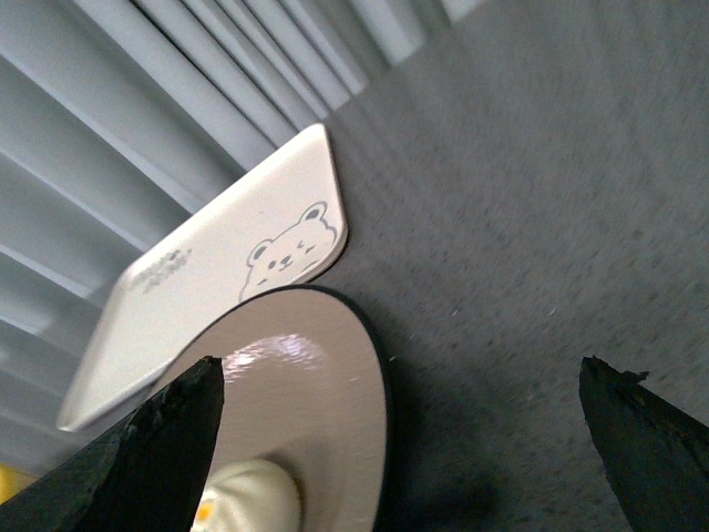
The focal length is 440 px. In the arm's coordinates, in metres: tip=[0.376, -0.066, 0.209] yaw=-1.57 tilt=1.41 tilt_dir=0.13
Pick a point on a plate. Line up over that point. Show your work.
Plate: pixel (322, 378)
Spot straight below the gripper: (573, 522)
Error right in the image ≈ -0.097 m
Error up in the image ≈ 0.082 m
Image right, in the arm's axes = (cos(yaw), sin(yaw)) = (cos(-1.57), sin(-1.57)) = (0.001, -1.000)
Image up, in the arm's axes = (-sin(yaw), cos(yaw)) = (1.000, 0.001)
Move = error right · image right + error up · image up = -0.097 · (0.001, -1.000) + 0.082 · (1.000, 0.001) = (0.082, 0.097) m
Target = tip + move = (0.376, -0.066) + (0.082, 0.097) = (0.458, 0.031) m
Length of the move = √(0.082² + 0.097²) = 0.127 m
Lined up already (within 0.02 m)? 0.127 ≥ 0.02, so no
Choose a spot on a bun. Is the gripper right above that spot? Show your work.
Bun: pixel (256, 492)
Spot straight below the gripper: (573, 522)
Error right in the image ≈ -0.114 m
Error up in the image ≈ 0.019 m
Image right, in the arm's axes = (cos(yaw), sin(yaw)) = (cos(-1.57), sin(-1.57)) = (0.001, -1.000)
Image up, in the arm's axes = (-sin(yaw), cos(yaw)) = (1.000, 0.001)
Move = error right · image right + error up · image up = -0.114 · (0.001, -1.000) + 0.019 · (1.000, 0.001) = (0.019, 0.114) m
Target = tip + move = (0.376, -0.066) + (0.019, 0.114) = (0.395, 0.048) m
Length of the move = √(0.019² + 0.114²) = 0.116 m
Lined up (within 0.02 m)? 0.116 ≥ 0.02, so no
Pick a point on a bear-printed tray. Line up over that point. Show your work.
Bear-printed tray: pixel (212, 300)
Spot straight below the gripper: (573, 522)
Error right in the image ≈ -0.268 m
Error up in the image ≈ 0.253 m
Image right, in the arm's axes = (cos(yaw), sin(yaw)) = (cos(-1.57), sin(-1.57)) = (0.001, -1.000)
Image up, in the arm's axes = (-sin(yaw), cos(yaw)) = (1.000, 0.001)
Move = error right · image right + error up · image up = -0.268 · (0.001, -1.000) + 0.253 · (1.000, 0.001) = (0.253, 0.268) m
Target = tip + move = (0.376, -0.066) + (0.253, 0.268) = (0.629, 0.202) m
Length of the move = √(0.253² + 0.268²) = 0.369 m
Lined up already (within 0.02 m)? 0.369 ≥ 0.02, so no
